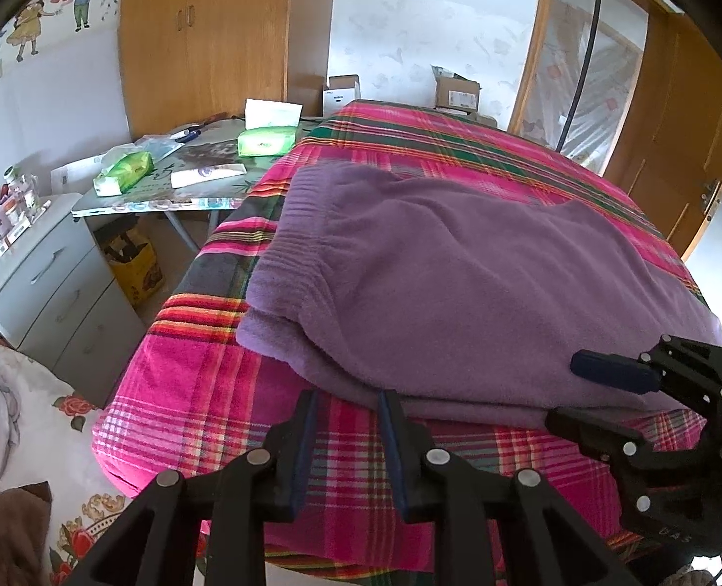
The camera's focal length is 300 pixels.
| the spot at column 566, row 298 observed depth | 0.176 metres |
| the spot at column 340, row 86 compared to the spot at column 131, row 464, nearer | the spot at column 131, row 464 |
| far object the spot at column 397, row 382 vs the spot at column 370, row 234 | the spot at column 370, row 234 |
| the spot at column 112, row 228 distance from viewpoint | 0.863 metres |
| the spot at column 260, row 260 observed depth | 0.133 metres |
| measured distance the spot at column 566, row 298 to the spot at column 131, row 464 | 0.272 metres |
